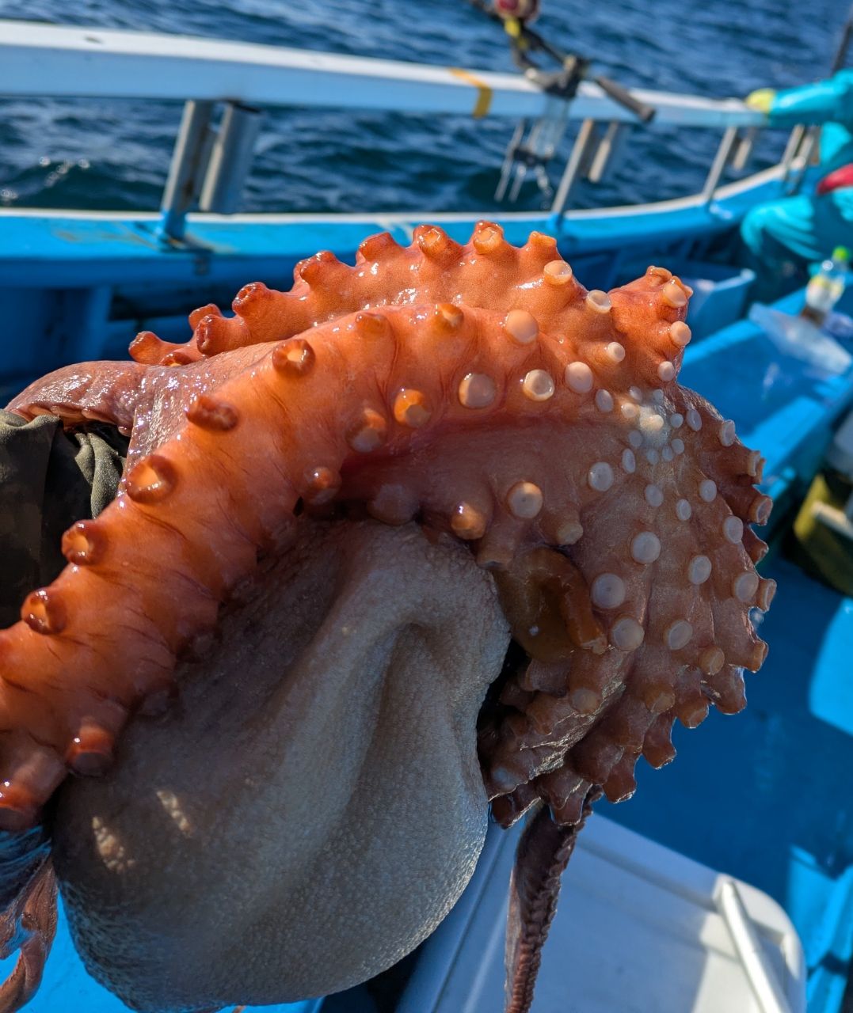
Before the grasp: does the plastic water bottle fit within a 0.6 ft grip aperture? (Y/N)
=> Y
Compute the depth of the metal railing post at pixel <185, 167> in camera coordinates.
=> ~8.5 ft
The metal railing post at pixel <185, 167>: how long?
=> ~0.7 ft
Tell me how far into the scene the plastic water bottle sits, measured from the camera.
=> ~11.8 ft
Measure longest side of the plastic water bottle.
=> ~0.6 ft
